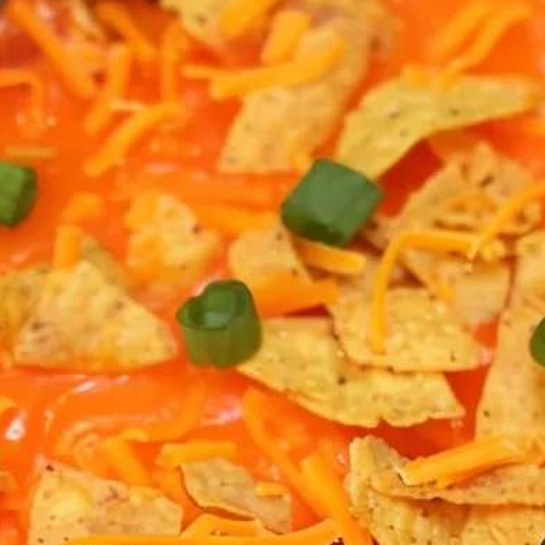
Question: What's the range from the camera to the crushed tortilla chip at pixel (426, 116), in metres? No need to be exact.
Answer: About 0.51 metres from the camera.

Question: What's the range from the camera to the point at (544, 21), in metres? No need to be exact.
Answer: About 0.53 metres from the camera.

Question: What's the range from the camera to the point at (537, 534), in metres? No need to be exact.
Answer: About 0.47 metres from the camera.

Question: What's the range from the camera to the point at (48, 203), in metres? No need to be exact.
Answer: About 0.51 metres from the camera.

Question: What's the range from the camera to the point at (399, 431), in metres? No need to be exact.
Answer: About 0.49 metres from the camera.

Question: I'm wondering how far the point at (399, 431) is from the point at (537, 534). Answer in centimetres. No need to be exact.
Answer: I'd say 3 centimetres.

